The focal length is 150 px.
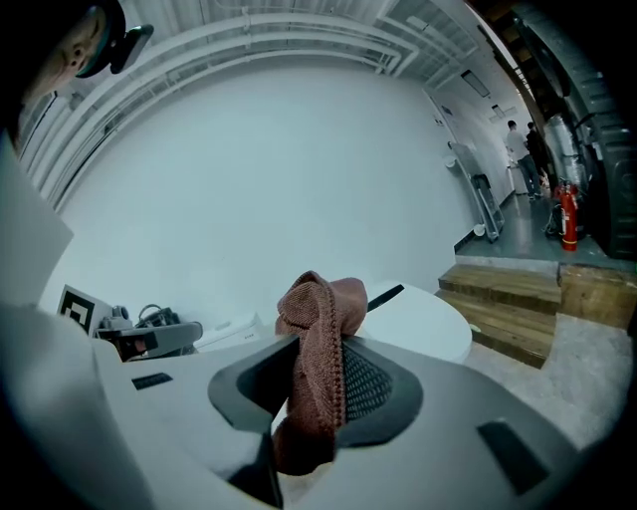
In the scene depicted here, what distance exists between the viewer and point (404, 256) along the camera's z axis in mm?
1043

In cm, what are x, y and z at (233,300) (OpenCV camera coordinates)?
(-48.5, 24.2, 77.2)

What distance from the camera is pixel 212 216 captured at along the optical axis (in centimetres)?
72.7

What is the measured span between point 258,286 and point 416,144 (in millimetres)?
1776

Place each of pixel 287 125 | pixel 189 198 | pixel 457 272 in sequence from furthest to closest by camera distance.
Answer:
pixel 457 272
pixel 287 125
pixel 189 198

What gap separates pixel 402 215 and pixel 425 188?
42.3 cm

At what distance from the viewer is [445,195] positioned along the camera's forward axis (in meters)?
1.163

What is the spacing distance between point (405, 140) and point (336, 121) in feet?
2.171

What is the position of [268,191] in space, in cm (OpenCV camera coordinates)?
(-29.0, -38.0, 80.0)

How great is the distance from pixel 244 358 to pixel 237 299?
850mm

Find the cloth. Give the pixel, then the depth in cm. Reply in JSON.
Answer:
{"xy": [320, 365], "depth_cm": 7.7}

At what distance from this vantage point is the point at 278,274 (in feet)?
2.734

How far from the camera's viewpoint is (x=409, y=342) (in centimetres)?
47.8

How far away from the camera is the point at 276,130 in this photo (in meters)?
0.787

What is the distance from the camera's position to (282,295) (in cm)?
84.1

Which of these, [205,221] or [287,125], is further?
[287,125]

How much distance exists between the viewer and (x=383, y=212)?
986 mm

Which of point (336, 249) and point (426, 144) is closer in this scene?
point (336, 249)
